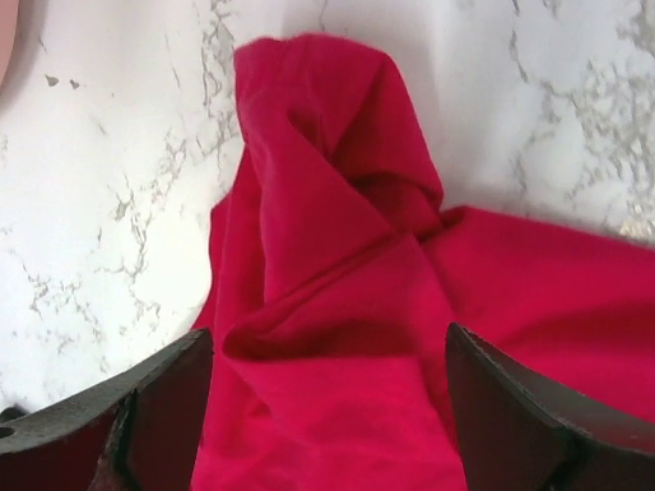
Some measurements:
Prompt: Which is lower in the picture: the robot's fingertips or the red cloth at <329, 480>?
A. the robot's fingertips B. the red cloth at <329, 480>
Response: B. the red cloth at <329, 480>

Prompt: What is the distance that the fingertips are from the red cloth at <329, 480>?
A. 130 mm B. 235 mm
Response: A. 130 mm

